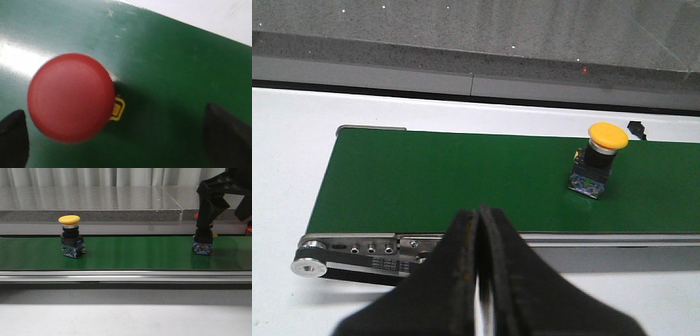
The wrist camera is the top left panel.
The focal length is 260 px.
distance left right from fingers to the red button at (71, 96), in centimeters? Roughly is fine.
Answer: Left 2 cm
